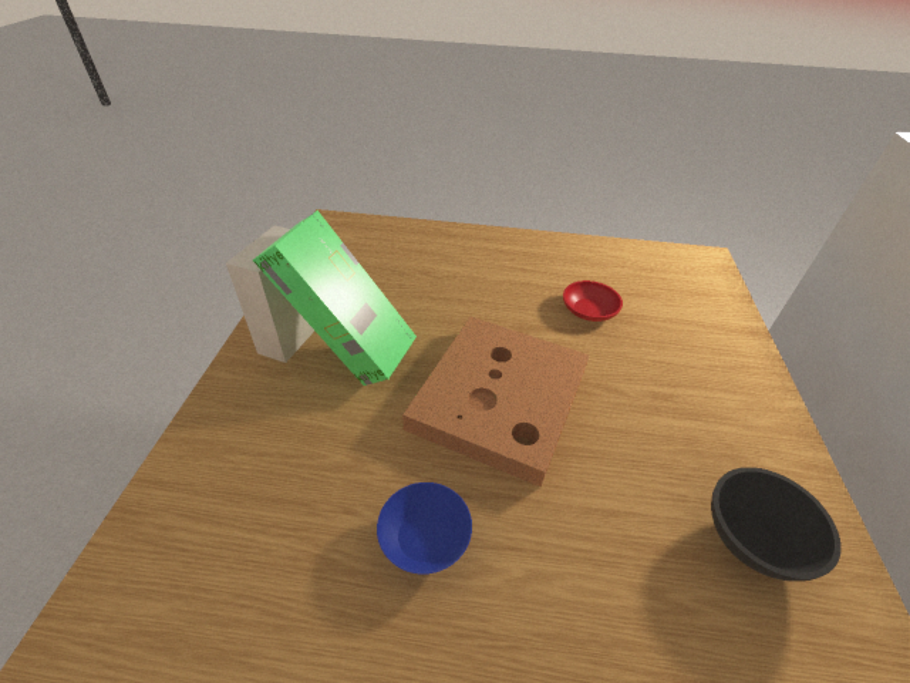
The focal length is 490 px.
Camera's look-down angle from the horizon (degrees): 44
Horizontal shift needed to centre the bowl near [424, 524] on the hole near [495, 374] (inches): 7.7
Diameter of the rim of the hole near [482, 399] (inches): 1.3
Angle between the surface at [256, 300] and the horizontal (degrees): 90
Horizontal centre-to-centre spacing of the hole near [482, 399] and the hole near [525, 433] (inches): 2.4
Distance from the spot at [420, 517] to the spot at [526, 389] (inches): 7.2
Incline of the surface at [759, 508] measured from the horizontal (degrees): 48
